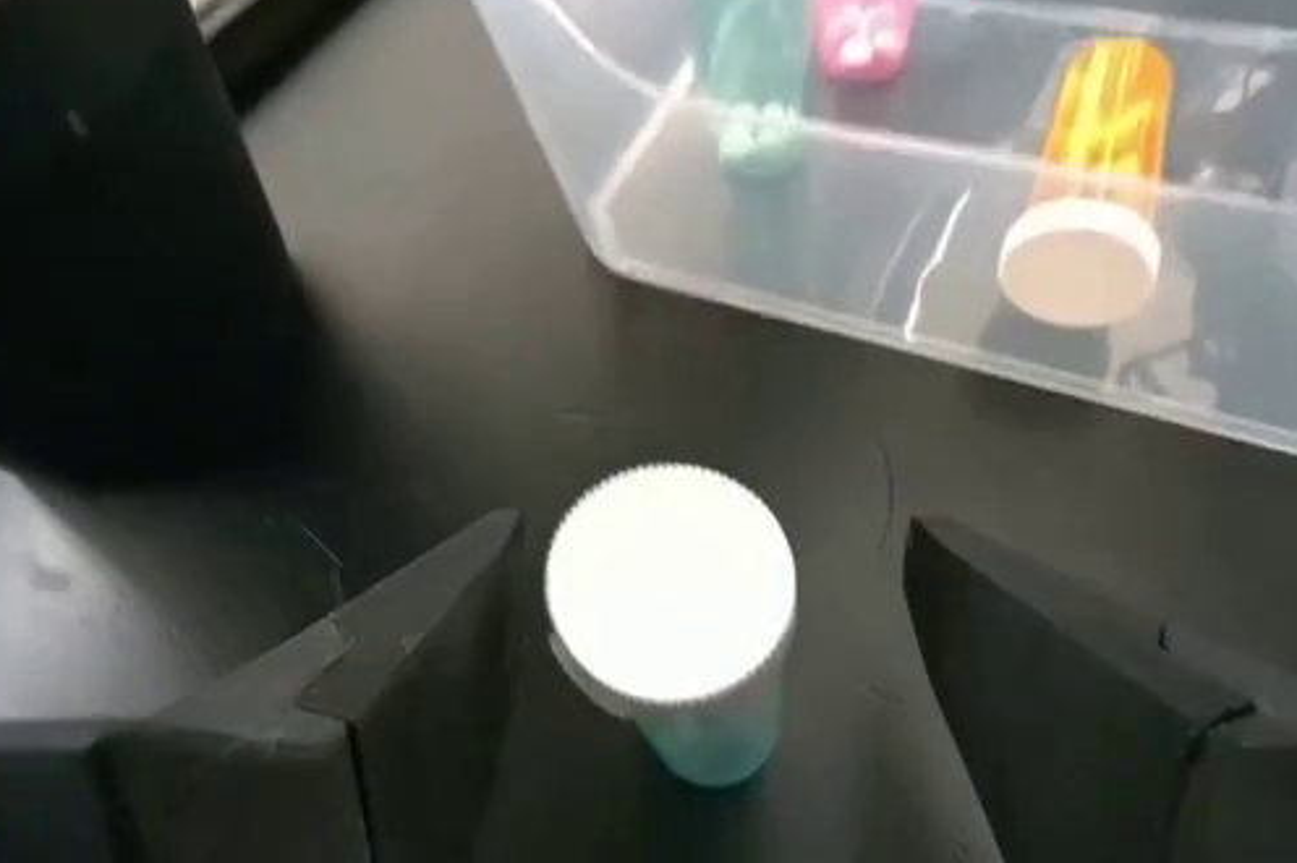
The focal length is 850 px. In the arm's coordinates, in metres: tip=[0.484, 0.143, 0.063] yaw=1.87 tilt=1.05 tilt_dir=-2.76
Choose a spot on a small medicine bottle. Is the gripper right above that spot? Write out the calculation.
Small medicine bottle: pixel (670, 594)
Spot straight below the gripper: (721, 547)
Offset right in the picture ≈ -0.005 m
Offset up in the picture ≈ -0.013 m
Picture right, in the arm's axes = (cos(yaw), sin(yaw)) = (cos(1.87), sin(1.87)) = (-0.295, 0.956)
Picture up, in the arm's axes = (-sin(yaw), cos(yaw)) = (-0.956, -0.295)
Move = offset right · picture right + offset up · picture up = -0.005 · (-0.295, 0.956) + (-0.013) · (-0.956, -0.295) = (0.014, -0.001) m
New position = tip + move = (0.484, 0.143) + (0.014, -0.001) = (0.498, 0.142) m
Length of the move = √(0.014² + (-0.001)²) = 0.014 m
Lined up (within 0.02 m)? 0.014 < 0.02, so yes
